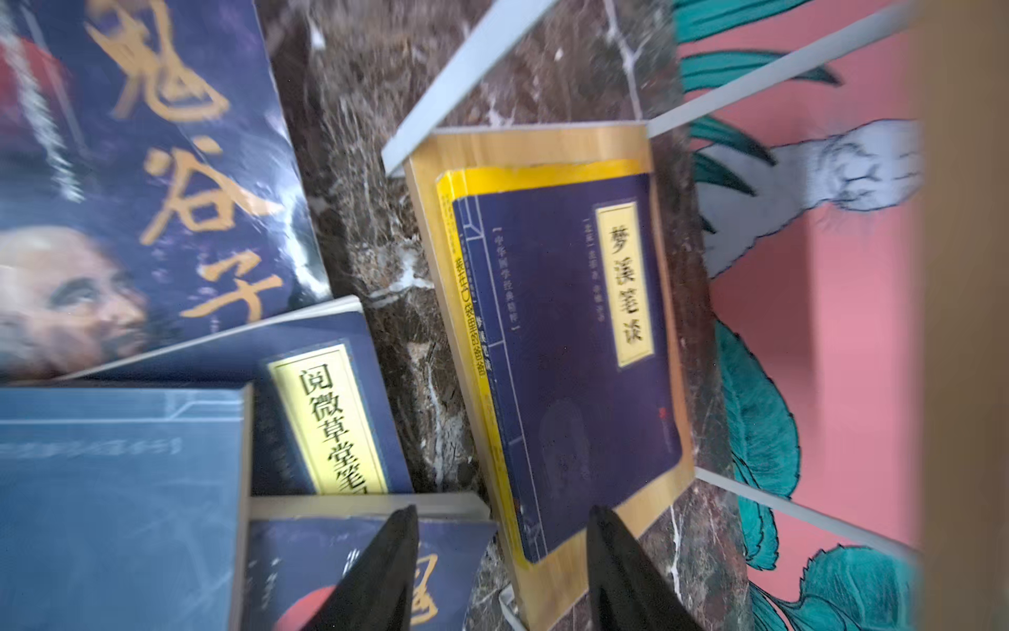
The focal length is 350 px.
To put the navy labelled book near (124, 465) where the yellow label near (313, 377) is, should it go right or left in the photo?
Right.
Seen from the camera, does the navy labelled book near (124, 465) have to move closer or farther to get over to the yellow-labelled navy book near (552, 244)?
Farther.
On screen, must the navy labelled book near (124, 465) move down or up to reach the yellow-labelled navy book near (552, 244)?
Up.
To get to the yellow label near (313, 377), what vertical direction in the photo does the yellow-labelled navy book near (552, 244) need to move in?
Down.
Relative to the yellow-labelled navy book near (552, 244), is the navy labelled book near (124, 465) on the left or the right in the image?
Left.
